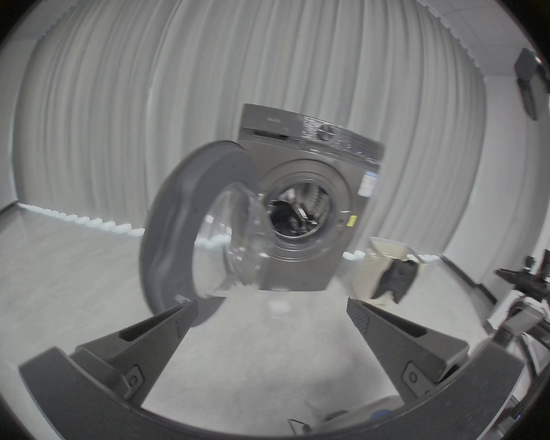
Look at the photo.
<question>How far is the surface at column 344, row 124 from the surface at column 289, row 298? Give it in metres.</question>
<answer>1.106 m</answer>
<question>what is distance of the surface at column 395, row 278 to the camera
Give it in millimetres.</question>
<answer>658 mm</answer>
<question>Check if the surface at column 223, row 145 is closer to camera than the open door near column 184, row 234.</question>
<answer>Nope</answer>
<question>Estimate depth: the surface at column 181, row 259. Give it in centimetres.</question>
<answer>20.9 cm</answer>
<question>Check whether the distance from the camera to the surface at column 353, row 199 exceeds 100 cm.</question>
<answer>Nope</answer>
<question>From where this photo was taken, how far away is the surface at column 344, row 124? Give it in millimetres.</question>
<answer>874 mm</answer>
